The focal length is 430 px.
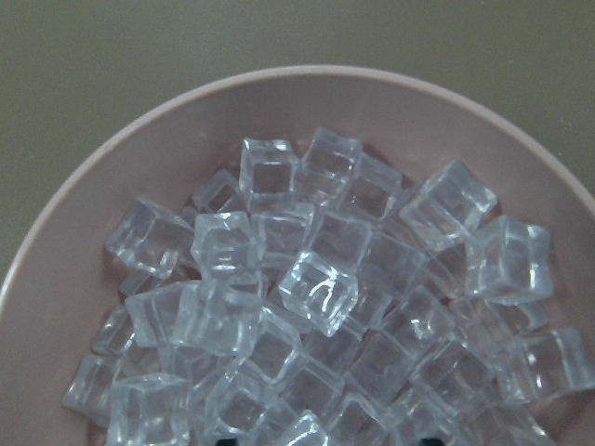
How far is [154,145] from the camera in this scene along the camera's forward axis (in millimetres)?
152

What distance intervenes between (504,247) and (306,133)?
83 millimetres

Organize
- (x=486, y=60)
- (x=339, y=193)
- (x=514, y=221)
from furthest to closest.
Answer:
(x=486, y=60), (x=339, y=193), (x=514, y=221)

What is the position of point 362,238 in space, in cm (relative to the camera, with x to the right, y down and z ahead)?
(2.5, 0.5, 16.7)

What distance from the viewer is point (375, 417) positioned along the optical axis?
161mm

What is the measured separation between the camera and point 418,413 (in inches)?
6.23

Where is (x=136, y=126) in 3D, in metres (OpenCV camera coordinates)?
(-0.053, -0.033, 0.142)

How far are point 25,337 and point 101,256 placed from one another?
0.038 m

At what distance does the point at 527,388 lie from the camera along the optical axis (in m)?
0.143

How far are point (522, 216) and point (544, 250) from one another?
1.4 centimetres

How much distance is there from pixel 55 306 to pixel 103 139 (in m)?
0.131

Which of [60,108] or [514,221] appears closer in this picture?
[514,221]

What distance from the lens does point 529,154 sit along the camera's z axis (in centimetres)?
13.1

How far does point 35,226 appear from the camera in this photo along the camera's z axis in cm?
13.8

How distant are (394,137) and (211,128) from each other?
0.069 meters

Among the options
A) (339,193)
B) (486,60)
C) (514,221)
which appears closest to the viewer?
(514,221)

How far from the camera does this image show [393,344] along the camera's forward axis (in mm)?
167

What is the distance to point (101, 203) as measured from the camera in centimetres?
15.4

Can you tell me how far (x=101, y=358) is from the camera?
0.547ft

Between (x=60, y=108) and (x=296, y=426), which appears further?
(x=60, y=108)

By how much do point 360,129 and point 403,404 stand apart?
0.344 feet

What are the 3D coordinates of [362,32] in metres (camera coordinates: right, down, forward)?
(0.038, -0.114, 0.255)

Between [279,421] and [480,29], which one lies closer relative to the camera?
[279,421]
